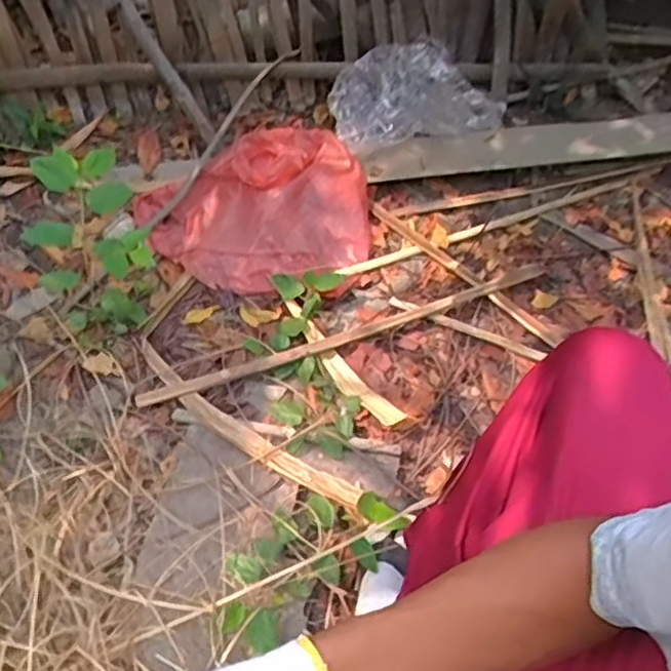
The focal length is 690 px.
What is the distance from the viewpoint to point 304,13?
1312 millimetres

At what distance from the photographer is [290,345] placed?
3.481 ft

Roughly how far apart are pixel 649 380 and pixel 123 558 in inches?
23.93

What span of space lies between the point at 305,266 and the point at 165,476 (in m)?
0.438

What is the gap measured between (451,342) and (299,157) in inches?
16.96

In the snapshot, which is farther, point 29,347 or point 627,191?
point 627,191

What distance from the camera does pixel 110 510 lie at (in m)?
0.874

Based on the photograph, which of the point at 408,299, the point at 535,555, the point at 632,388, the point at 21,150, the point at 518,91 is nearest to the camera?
the point at 535,555

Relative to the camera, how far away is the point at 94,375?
1.010 metres

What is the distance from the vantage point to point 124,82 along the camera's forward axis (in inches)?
52.67

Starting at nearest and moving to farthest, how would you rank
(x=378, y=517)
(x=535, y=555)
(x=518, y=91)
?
(x=535, y=555), (x=378, y=517), (x=518, y=91)

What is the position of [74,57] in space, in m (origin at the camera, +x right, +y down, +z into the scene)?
(-0.483, -0.514, 1.285)

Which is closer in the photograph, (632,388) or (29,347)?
(632,388)

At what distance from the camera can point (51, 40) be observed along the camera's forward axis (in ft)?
4.102

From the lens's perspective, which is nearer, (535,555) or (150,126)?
(535,555)

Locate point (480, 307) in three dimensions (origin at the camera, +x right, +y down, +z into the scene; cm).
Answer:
(23.8, -4.6, 113.7)

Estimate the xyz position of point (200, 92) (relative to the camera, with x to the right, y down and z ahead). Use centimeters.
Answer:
(-26.3, -47.2, 135.1)

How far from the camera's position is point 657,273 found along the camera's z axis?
3.986ft

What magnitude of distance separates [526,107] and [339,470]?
37.16 inches

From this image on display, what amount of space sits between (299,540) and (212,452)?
0.560 feet

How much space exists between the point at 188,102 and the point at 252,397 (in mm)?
599

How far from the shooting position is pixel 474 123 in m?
1.302

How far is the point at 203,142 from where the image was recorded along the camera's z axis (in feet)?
4.274
